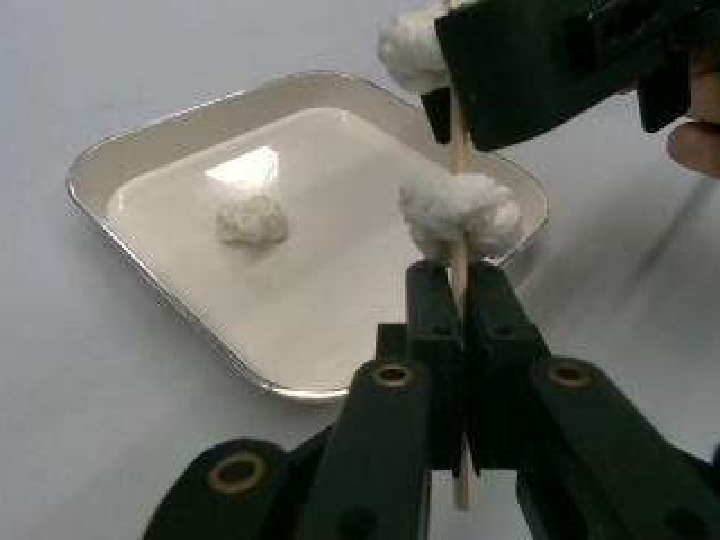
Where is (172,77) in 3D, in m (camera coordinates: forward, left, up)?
(0.276, 0.103, 0.106)

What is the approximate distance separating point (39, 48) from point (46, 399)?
22.6 centimetres

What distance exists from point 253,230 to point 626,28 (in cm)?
13.4

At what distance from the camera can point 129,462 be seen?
0.138m

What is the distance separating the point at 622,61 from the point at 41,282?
18.6cm

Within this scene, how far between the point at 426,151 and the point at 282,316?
0.387 ft

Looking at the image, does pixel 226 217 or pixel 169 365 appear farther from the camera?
pixel 226 217

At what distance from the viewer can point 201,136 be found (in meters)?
0.227

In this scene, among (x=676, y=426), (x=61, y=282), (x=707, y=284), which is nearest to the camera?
(x=676, y=426)

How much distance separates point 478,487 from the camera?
13.8 cm

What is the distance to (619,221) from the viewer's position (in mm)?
226

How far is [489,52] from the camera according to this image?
0.260 feet

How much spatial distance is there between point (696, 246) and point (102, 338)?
9.86 inches

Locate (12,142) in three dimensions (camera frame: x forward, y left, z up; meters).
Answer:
(0.226, 0.152, 0.056)

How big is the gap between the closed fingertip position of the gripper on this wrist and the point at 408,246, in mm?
89

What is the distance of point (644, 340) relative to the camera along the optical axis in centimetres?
17.9

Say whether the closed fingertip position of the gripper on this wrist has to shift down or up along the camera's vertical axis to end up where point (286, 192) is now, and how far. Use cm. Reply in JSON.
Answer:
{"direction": "up", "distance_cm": 4.1}

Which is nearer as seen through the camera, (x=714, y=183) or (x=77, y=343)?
(x=77, y=343)

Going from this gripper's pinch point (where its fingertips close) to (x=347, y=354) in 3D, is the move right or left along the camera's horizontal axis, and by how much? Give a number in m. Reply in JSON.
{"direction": "left", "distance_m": 0.022}

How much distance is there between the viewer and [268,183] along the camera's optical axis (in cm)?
21.8

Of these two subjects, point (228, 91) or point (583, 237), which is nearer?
point (583, 237)

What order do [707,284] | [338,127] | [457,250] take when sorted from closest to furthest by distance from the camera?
1. [457,250]
2. [707,284]
3. [338,127]

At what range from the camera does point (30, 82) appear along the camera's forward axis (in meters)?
0.260

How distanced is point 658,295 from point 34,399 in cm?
22.6

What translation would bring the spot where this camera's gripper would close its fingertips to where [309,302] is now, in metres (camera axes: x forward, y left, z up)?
(0.064, 0.036, -0.004)

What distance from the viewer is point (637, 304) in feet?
0.626

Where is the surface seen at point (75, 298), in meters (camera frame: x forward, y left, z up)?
(0.173, 0.096, -0.010)
